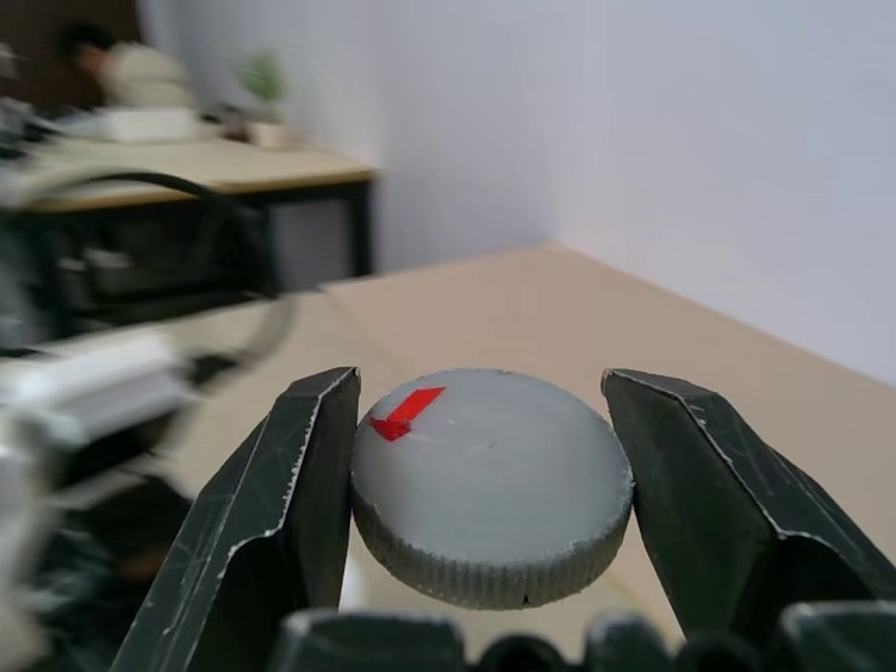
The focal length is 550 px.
| grip width for the lid at (490, 482) | 4.3 cm |
| the lid at (490, 482) depth value | 8.5 cm |
